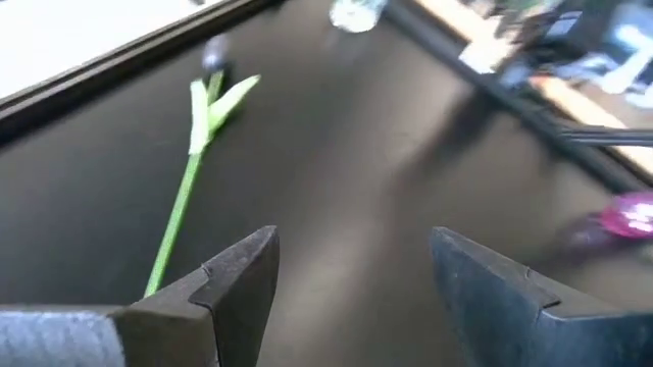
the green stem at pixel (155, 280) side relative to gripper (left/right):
Left
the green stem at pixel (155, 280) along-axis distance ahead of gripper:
136 mm
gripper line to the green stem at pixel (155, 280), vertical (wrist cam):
Down by 114 mm
